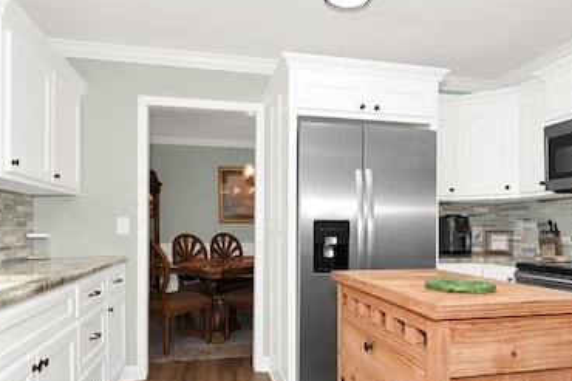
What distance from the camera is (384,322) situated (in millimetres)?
1356

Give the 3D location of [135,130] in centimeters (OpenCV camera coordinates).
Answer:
(-114, -43, 333)

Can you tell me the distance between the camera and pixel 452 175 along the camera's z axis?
3482mm

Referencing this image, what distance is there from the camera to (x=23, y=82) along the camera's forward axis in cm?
227

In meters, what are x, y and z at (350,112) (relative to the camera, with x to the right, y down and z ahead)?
(0.42, -0.49, 2.80)

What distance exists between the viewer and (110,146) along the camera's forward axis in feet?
10.8

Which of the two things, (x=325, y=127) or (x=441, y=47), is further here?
(x=441, y=47)

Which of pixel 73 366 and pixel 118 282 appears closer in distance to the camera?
pixel 73 366

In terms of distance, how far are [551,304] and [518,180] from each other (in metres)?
2.46

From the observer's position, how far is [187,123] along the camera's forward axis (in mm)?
5574

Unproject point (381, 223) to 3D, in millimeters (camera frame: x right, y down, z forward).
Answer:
(620, 227, 2719)

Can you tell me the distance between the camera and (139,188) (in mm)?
3291

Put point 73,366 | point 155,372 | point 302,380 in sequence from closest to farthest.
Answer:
point 73,366
point 302,380
point 155,372

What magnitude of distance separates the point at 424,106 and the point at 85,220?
8.42 ft

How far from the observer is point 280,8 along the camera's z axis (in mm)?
2723

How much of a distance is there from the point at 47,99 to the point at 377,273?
7.04 feet

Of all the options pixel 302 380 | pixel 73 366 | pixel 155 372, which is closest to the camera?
pixel 73 366

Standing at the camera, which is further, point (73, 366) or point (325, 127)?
point (325, 127)

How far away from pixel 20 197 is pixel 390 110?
2579 millimetres

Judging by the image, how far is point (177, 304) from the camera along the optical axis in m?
3.77

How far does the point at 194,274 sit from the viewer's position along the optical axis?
4142mm

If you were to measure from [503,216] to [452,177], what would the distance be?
2.43 feet

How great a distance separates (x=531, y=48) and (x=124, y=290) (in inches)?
139
